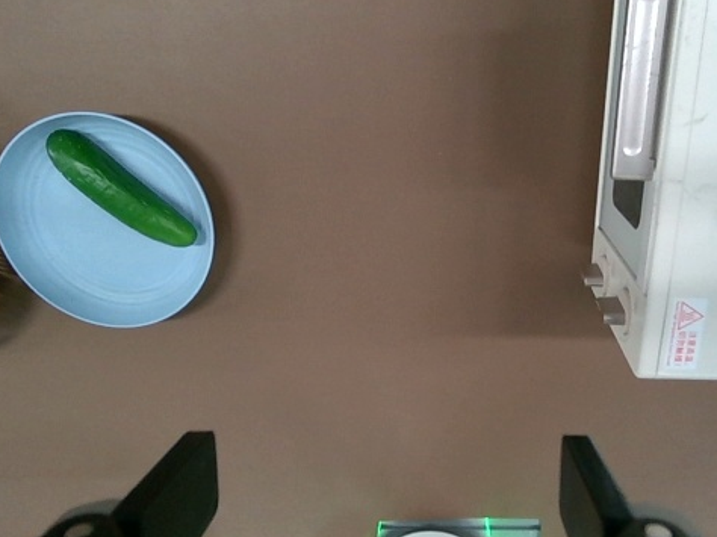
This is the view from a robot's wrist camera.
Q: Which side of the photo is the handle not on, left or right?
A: Left
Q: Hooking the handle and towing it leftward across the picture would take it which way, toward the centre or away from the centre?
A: Toward the centre
